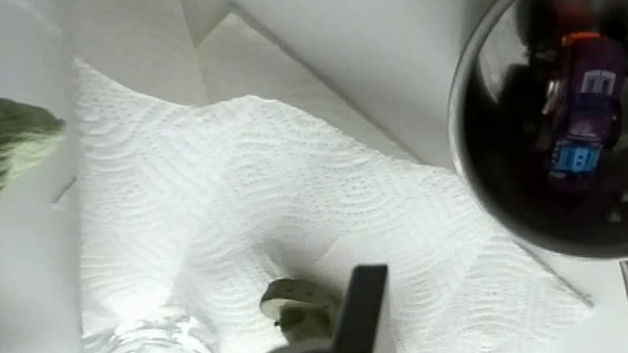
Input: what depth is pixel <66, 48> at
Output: 38.9cm
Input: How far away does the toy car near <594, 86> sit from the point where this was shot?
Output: 33.6cm
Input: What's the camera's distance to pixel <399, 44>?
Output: 37.7cm
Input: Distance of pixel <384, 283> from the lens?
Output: 14.4cm
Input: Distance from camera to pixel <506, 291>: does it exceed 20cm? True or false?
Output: true
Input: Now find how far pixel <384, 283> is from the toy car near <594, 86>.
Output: 23.3cm
